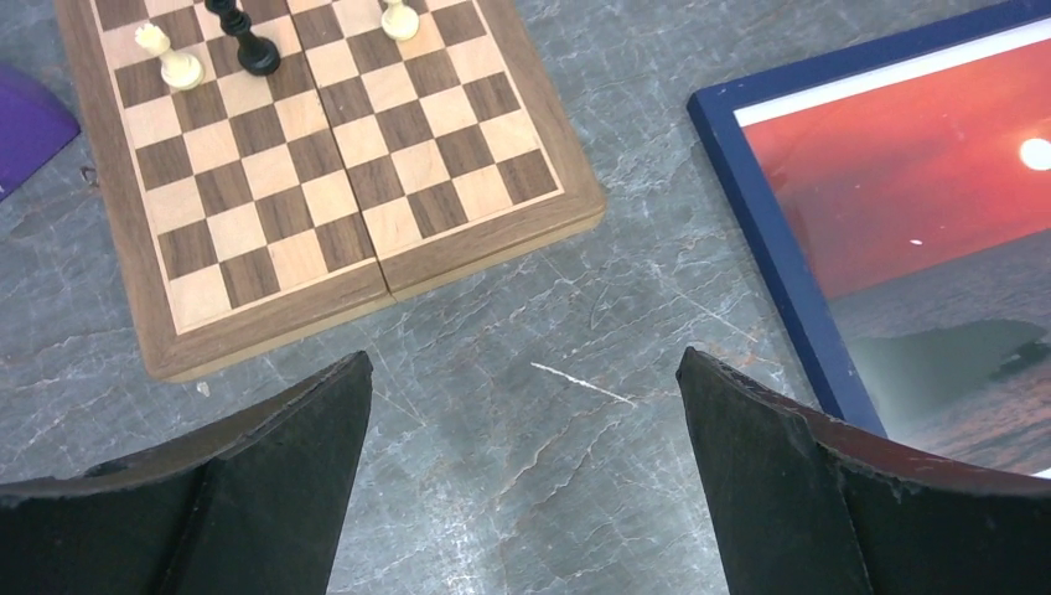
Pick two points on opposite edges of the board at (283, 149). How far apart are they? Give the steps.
True span ≈ 28.7 cm
Edge pixels: (103, 195), (550, 82)
Span in the image = √((550 - 103)² + (195 - 82)²) = 461 px
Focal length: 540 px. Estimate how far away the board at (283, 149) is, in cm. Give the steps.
Distance from the camera = focal length · true span / span in the image = 540 · 28.7 / 461 = 33.6 cm
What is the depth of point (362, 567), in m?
0.304
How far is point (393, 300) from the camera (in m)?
0.332
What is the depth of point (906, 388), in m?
0.338
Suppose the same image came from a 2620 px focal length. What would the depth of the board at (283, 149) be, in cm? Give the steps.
Distance from the camera = focal length · true span / span in the image = 2620 · 28.7 / 461 = 163.1 cm
